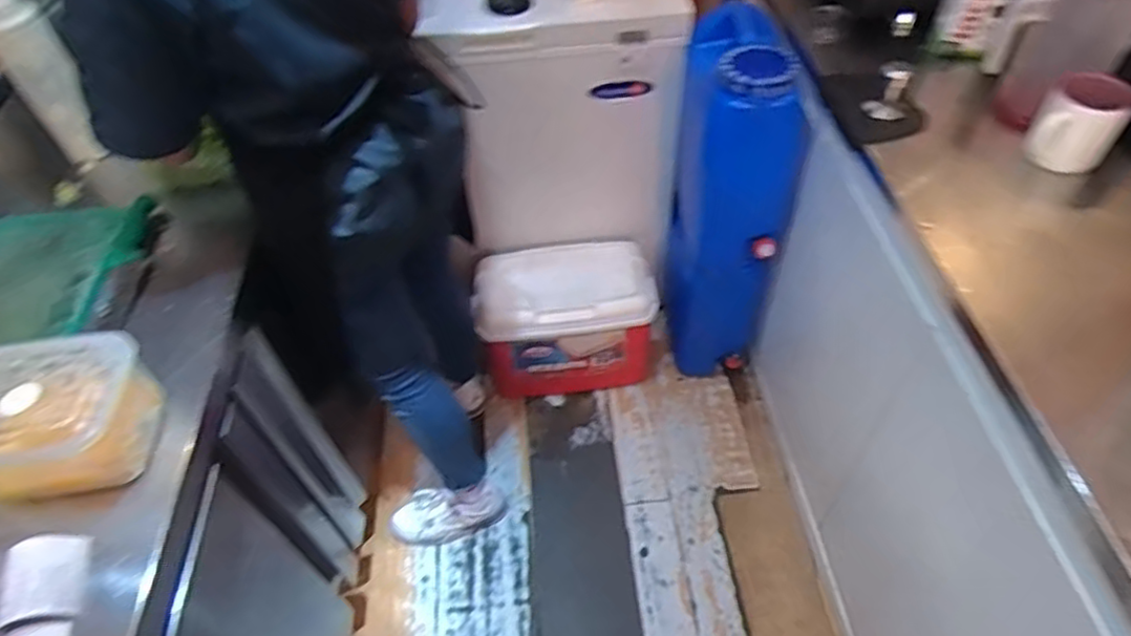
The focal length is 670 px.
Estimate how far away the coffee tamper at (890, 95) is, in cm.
99.3
